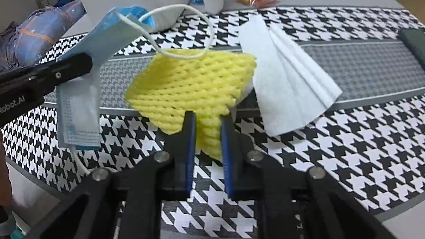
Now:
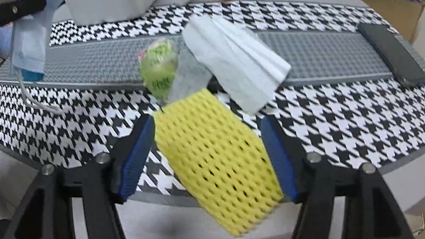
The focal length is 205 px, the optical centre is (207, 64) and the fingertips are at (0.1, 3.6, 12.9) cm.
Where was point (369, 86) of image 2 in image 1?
[414, 103]
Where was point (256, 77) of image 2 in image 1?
[306, 100]
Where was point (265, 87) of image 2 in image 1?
[316, 111]
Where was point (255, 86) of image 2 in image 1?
[305, 110]
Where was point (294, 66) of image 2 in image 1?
[343, 85]
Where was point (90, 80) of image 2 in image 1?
[120, 104]
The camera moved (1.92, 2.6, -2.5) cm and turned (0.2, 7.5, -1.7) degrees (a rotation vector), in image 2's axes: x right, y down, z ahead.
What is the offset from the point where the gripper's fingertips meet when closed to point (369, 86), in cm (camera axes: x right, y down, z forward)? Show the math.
Match in image 1: (414, 103)
Lens distortion: too large to triangulate
Depth ≈ 20.1 cm
Right of the camera ≈ 20.8 cm
Down from the camera ≈ 2.8 cm
Offset = (right, down, depth) − fingertips = (20.8, 2.8, 20.1) − (0.1, 3.6, 12.9) = (20.7, -0.8, 7.2) cm
If I closed now, would that point be between the fingertips? no
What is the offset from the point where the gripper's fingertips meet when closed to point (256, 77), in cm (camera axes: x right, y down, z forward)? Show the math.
Match in image 1: (306, 100)
Lens distortion: too large to triangulate
Depth ≈ 19.6 cm
Right of the camera = (x − centre x) × depth / focal length = (256 − 207) × 19.6 / 205 = 4.7 cm
Down from the camera = (y − centre y) × depth / focal length = (77 − 64) × 19.6 / 205 = 1.2 cm
Offset = (right, down, depth) − fingertips = (4.7, 1.2, 19.6) − (0.1, 3.6, 12.9) = (4.6, -2.4, 6.7) cm
If I closed now, would that point be between the fingertips? no
